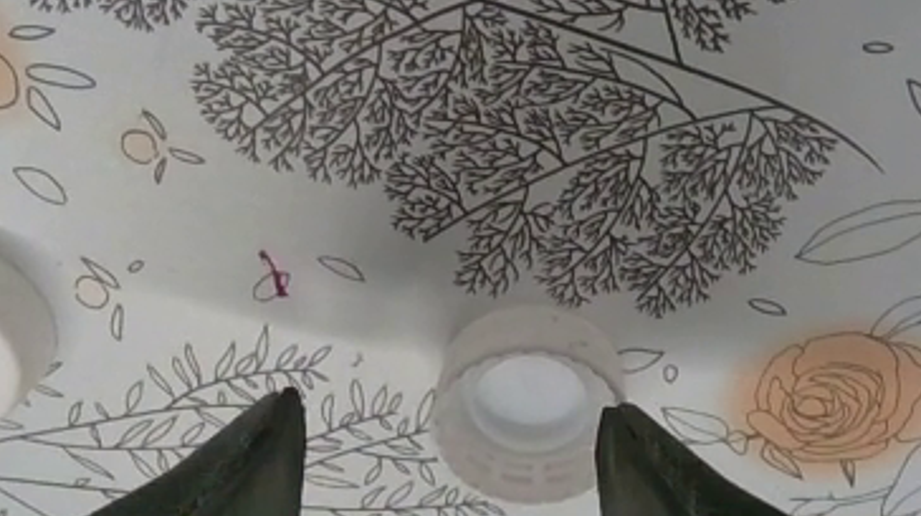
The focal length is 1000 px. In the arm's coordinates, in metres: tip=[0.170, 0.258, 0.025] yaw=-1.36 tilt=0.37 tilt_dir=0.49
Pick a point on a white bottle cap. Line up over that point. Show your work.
White bottle cap: pixel (525, 395)
Where the gripper would land: (453, 395)
Gap right in the image ≈ 0.011 m
Gap up in the image ≈ 0.000 m
Image right, in the arm's axes = (cos(yaw), sin(yaw)) = (cos(-1.36), sin(-1.36)) = (0.209, -0.978)
Image up, in the arm's axes = (-sin(yaw), cos(yaw)) = (0.978, 0.209)
Move = gap right × image right + gap up × image up = 0.011 × (0.209, -0.978) + 0.000 × (0.978, 0.209) = (0.002, -0.011) m
New position = tip + move = (0.170, 0.258) + (0.002, -0.011) = (0.172, 0.247) m
Distance to move = √(0.002² + (-0.011)²) = 0.011 m
Lined up before moving (within 0.02 m)? 0.011 < 0.02, so yes
